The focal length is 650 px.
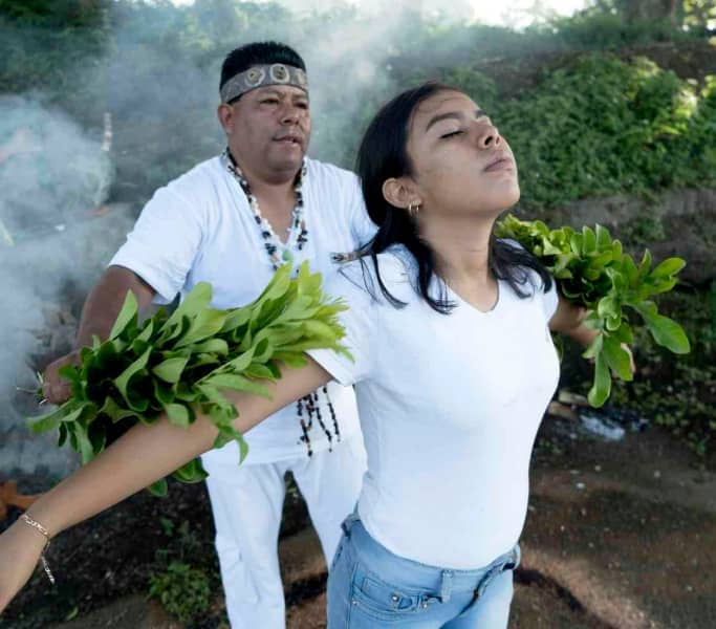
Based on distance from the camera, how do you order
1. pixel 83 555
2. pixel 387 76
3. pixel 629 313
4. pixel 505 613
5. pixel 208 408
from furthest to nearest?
pixel 387 76 → pixel 629 313 → pixel 83 555 → pixel 505 613 → pixel 208 408

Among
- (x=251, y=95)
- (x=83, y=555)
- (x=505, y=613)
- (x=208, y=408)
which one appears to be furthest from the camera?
(x=83, y=555)

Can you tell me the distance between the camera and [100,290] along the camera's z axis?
78.5 inches

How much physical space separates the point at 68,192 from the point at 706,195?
6.03 meters

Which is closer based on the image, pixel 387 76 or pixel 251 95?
pixel 251 95

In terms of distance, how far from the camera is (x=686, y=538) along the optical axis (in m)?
3.70

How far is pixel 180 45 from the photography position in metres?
8.51

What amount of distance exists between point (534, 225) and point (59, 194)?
14.9 feet

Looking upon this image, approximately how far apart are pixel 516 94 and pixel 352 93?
1.89m

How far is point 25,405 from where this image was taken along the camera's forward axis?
4219 mm

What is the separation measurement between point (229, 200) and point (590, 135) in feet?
18.5

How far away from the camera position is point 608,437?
4.71m

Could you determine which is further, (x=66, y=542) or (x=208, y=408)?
(x=66, y=542)

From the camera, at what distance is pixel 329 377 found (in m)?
1.53

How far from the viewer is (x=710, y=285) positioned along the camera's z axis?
6.05 metres

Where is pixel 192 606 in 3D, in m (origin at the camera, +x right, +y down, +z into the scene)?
(-0.82, 1.44, 3.21)

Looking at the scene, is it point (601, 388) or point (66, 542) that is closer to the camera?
point (601, 388)

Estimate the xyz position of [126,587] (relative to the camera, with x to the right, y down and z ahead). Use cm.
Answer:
(-119, 141, 335)

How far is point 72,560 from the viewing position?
351cm

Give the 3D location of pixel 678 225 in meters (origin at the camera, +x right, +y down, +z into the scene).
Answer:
(3.12, -0.86, 6.33)

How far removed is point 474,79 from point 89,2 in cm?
521

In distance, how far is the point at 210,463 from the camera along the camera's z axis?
7.88ft

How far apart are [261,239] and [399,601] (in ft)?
4.11
